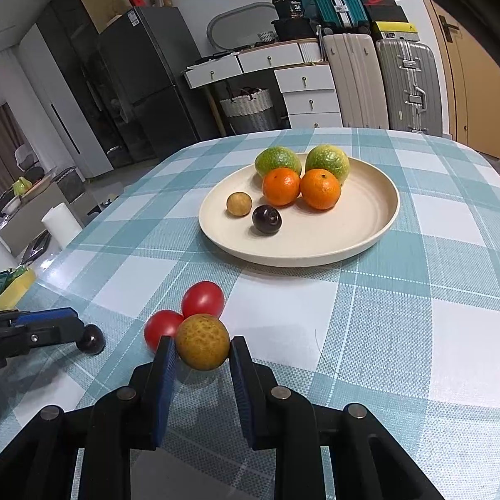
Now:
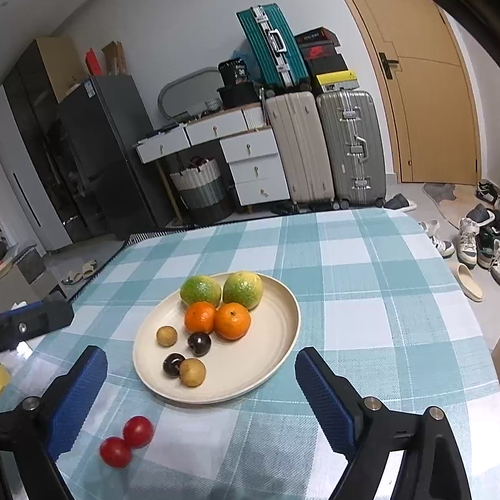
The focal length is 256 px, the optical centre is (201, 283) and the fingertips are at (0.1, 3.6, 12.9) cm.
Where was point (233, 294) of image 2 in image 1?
[320, 163]
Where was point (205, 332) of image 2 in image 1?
[282, 205]
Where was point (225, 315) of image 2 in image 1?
[315, 178]
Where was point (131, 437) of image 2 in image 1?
[193, 311]
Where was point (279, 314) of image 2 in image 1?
[368, 194]
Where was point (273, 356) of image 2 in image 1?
[372, 227]
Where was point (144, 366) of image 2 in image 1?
[212, 230]
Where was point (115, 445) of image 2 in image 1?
[168, 323]
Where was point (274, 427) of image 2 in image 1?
[383, 305]
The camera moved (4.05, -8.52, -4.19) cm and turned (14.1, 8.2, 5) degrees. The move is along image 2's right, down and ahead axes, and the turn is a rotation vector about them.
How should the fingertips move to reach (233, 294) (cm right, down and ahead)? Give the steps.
In image 1: (320, 163)
Lens distortion: too large to triangulate
Depth ≈ 29.9 cm
Right of the camera = (x - centre x) · depth / focal length = (233 - 201) · 29.9 / 256 = 3.7 cm
Down from the camera = (y - centre y) · depth / focal length = (294 - 283) · 29.9 / 256 = 1.3 cm
From the fingertips = (right, down, depth) - fingertips = (3.7, 1.3, 29.9) - (0.1, 3.6, 12.9) = (3.6, -2.3, 17.0) cm
Between the fingers? no
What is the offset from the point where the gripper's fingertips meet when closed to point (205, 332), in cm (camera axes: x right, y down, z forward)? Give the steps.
In image 1: (282, 205)
Lens distortion: too large to triangulate
Depth ≈ 29.3 cm
Right of the camera = (x - centre x) · depth / focal length = (205 - 201) · 29.3 / 256 = 0.5 cm
Down from the camera = (y - centre y) · depth / focal length = (332 - 283) · 29.3 / 256 = 5.6 cm
From the fingertips = (right, down, depth) - fingertips = (0.5, 5.6, 29.3) - (0.1, 3.6, 12.9) = (0.4, 2.0, 16.4) cm
Between the fingers? no
